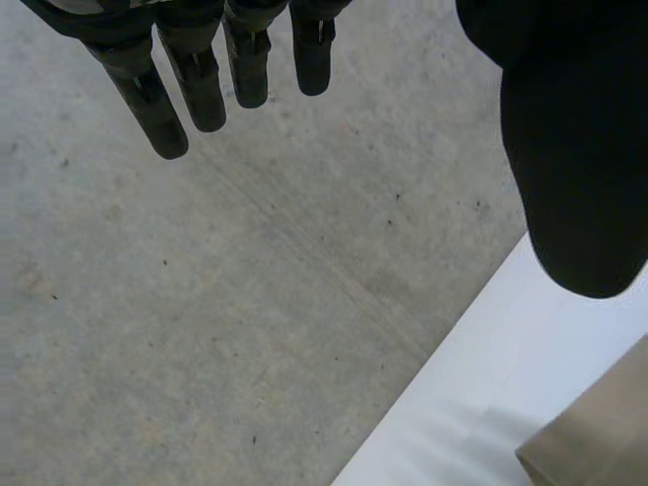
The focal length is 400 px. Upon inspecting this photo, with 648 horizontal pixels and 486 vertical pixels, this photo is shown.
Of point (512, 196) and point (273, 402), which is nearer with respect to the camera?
point (273, 402)

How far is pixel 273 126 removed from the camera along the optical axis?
0.529 m

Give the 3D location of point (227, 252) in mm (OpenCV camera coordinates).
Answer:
(-119, 8, 486)

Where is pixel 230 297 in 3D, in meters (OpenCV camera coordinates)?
(-0.113, 0.061, 0.477)

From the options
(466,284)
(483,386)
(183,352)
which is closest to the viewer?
(483,386)

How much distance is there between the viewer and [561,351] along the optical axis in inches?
11.67

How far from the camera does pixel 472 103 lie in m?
0.590

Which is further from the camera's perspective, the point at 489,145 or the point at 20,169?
the point at 489,145

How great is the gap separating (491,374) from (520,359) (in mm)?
32

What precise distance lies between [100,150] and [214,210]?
156mm

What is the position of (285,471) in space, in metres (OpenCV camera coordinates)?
(-0.045, 0.256, 0.449)

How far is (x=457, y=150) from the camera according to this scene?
22.44 inches

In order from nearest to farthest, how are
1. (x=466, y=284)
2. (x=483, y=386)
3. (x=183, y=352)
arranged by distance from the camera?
1. (x=483, y=386)
2. (x=183, y=352)
3. (x=466, y=284)

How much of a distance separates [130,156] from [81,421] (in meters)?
0.308

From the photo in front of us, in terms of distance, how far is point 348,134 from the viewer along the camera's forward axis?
546mm

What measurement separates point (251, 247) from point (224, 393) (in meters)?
0.173

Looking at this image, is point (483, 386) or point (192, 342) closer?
point (483, 386)

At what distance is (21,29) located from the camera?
1.627ft

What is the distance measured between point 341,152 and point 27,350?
436mm

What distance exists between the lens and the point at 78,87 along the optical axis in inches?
19.47

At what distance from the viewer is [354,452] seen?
0.464 m

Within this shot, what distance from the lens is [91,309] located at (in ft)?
1.470

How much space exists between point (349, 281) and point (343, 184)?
0.425 ft
